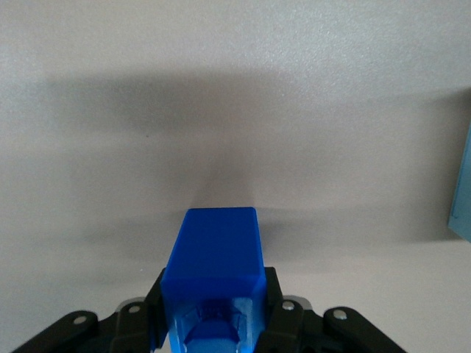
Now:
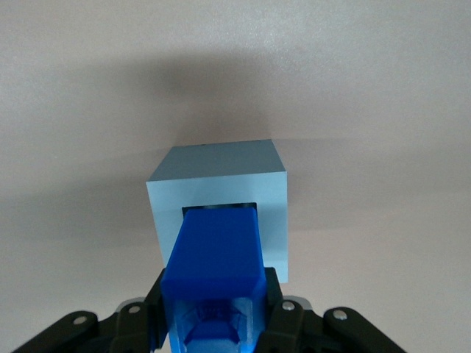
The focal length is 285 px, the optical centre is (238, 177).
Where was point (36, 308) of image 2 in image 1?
hidden
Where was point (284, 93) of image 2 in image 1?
out of view
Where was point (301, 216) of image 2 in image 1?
out of view
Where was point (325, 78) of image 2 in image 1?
out of view
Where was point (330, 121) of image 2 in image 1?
out of view
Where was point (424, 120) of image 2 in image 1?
out of view
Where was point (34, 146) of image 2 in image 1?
[256, 75]
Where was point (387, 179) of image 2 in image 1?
out of view
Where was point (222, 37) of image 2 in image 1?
out of view
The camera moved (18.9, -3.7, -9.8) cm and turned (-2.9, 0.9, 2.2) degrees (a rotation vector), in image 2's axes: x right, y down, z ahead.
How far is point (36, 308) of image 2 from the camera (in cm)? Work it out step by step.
Match in image 1: hidden, so can't triangulate
Estimated depth ≈ 32.6 cm
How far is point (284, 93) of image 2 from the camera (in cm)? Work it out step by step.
Match in image 1: out of view, so can't triangulate
Estimated depth ≈ 23.9 cm
